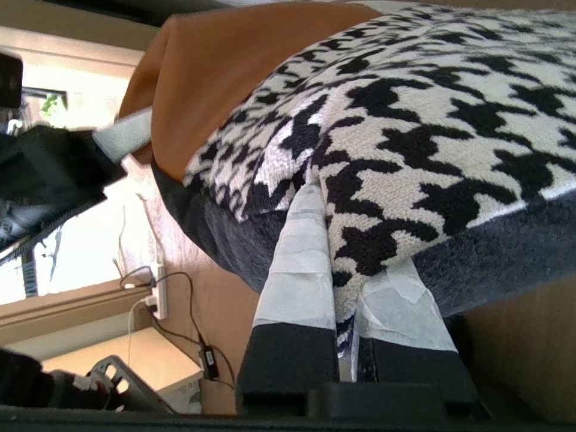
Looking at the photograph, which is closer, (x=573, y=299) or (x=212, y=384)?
(x=573, y=299)

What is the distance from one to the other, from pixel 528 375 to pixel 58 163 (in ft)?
2.070

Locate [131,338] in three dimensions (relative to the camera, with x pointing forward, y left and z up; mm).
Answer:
(1495, 599, -468)

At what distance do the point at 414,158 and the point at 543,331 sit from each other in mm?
539

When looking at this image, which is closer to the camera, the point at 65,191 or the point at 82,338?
the point at 65,191

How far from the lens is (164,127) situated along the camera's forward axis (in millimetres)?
252

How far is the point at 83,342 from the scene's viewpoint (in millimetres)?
1411

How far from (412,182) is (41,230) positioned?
1.004 feet

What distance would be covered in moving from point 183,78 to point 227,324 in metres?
1.062

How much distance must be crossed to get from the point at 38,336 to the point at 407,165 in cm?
154.6

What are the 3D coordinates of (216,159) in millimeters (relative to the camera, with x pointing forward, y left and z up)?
(212, 39, 31)

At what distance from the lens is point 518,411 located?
53.0 centimetres

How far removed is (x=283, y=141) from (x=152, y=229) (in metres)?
1.572

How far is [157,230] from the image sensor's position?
1592 millimetres

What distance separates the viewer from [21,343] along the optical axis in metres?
1.291

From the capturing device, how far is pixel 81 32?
574mm

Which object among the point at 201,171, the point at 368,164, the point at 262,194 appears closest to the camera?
the point at 368,164

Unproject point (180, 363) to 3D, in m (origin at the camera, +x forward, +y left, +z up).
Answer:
(1.368, 0.374, -0.520)

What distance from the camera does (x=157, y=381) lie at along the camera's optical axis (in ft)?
4.201

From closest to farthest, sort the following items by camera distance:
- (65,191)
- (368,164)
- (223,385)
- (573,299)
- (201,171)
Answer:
(368,164)
(201,171)
(65,191)
(573,299)
(223,385)

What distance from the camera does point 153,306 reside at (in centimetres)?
153.2

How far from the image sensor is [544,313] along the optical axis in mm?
517

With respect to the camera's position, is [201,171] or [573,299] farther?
[573,299]
